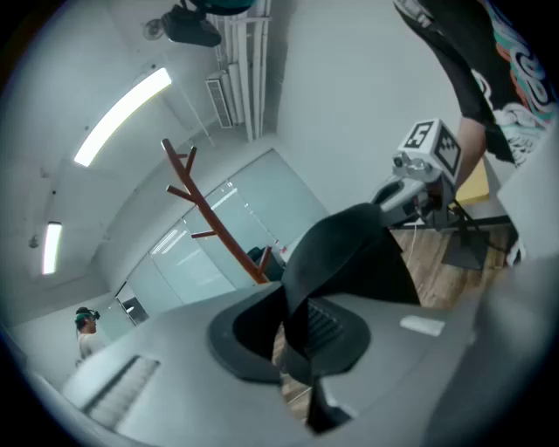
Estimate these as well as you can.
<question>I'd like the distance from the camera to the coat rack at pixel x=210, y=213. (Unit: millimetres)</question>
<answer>366 mm from the camera.</answer>
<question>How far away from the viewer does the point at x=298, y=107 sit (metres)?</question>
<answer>I'd say 1.640 m.</answer>
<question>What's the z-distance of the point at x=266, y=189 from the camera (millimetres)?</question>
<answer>Its depth is about 2378 mm.</answer>
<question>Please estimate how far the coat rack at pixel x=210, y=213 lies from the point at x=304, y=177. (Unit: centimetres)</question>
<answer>Somewhere around 241.7 cm.</answer>
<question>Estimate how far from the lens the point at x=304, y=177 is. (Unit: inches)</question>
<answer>Somewhere near 99.7 in.</answer>
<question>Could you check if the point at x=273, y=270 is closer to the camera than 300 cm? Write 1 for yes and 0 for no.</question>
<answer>1</answer>
